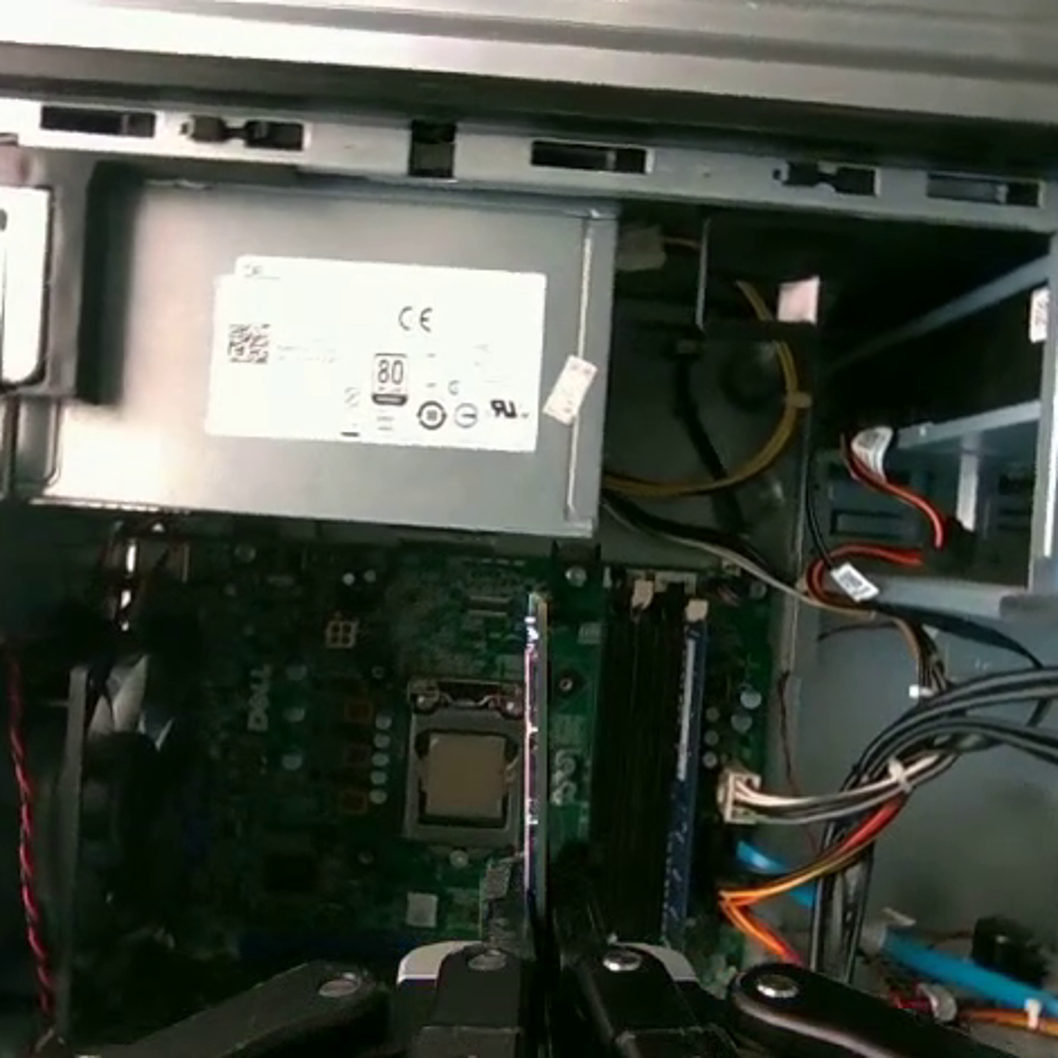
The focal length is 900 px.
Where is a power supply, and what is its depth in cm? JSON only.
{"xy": [325, 361], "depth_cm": 21.2}
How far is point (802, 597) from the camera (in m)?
0.344
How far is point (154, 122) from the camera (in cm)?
20.2
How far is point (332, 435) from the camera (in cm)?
21.2
